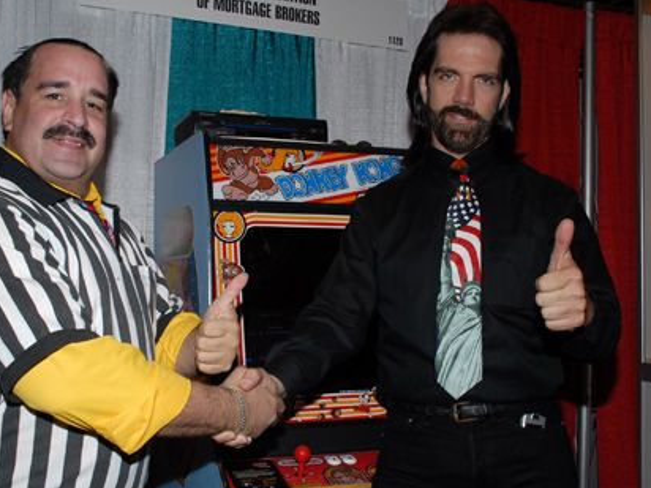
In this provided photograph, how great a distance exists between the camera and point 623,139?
13.2ft

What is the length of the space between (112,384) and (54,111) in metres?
0.79

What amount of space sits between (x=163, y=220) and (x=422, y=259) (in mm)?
1303

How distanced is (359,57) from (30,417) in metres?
2.62

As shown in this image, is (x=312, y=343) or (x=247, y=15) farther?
(x=247, y=15)

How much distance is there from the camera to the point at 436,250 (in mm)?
2033

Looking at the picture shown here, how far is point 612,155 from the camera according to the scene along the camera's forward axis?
396 cm

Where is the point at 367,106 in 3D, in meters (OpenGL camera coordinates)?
(0.21, 0.70, -3.66)

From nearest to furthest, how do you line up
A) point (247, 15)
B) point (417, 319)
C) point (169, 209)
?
point (417, 319) < point (169, 209) < point (247, 15)

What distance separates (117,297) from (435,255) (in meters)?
0.88

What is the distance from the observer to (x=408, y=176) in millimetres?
2235

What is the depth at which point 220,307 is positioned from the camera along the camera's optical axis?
183cm

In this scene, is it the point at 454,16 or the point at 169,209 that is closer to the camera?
the point at 454,16

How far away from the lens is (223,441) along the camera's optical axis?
1759 millimetres

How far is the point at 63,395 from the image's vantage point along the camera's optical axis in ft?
4.51

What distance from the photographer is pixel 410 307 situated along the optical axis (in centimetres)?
199

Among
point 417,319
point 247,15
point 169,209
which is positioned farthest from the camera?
point 247,15

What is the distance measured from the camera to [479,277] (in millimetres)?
2009

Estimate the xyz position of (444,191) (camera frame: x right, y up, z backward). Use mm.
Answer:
(355, 155, -2129)

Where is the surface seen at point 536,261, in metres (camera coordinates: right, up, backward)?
(0.59, -0.05, -2.01)

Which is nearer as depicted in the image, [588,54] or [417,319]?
[417,319]

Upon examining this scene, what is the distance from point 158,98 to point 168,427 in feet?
6.84

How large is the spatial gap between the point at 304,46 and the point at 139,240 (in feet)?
5.69
